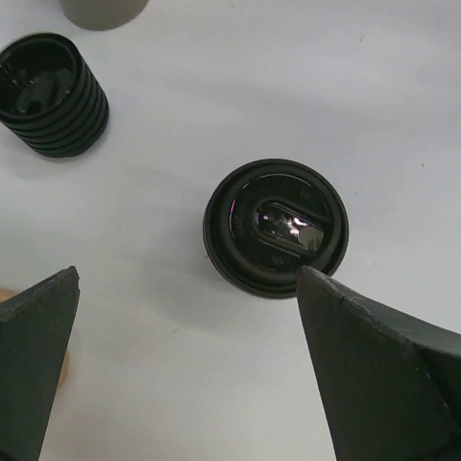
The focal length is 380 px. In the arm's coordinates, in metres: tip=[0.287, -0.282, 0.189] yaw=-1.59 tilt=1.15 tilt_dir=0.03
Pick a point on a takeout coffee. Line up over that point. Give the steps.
Takeout coffee: at (276, 229)
Going straight down, the gripper lands at: (211, 308)
Error right in the picture: about 0.045 m
Error up in the picture: about 0.039 m
Picture right, in the arm's axes = (cos(yaw), sin(yaw)) = (cos(-1.59), sin(-1.59)) = (-0.019, -1.000)
Picture up, in the arm's axes = (-sin(yaw), cos(yaw)) = (1.000, -0.019)
Move = error right * picture right + error up * picture up = 0.045 * (-0.019, -1.000) + 0.039 * (1.000, -0.019) = (0.038, -0.046) m
Target = tip + move = (0.287, -0.282) + (0.038, -0.046) = (0.325, -0.328) m
Distance to move = sqrt(0.038^2 + (-0.046)^2) = 0.060 m
Lined up to begin with (within 0.02 m)? 0.060 >= 0.02, so no
